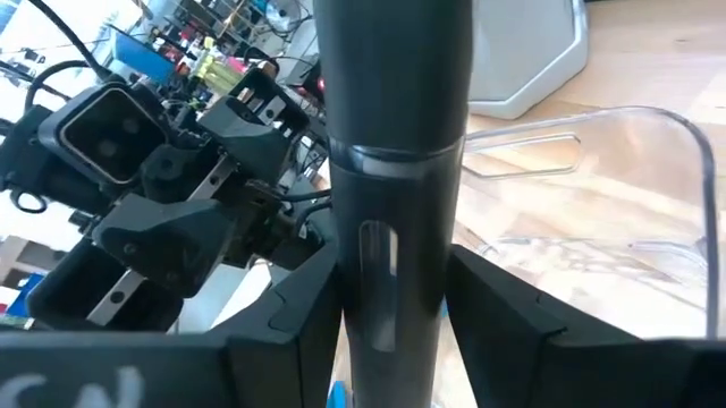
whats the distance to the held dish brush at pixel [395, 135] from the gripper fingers 5.6 cm
